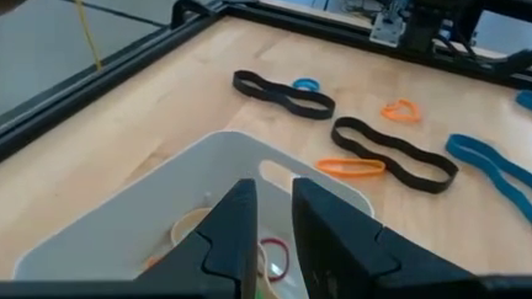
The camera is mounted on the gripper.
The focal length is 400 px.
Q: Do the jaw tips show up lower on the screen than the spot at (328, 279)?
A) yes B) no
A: B
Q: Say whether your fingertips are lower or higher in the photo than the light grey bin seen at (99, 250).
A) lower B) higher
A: B
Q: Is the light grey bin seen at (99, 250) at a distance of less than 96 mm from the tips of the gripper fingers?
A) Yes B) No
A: B
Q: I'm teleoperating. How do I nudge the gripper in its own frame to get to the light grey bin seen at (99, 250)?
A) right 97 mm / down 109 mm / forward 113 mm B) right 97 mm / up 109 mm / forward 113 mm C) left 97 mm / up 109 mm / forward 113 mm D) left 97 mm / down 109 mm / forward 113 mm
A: D
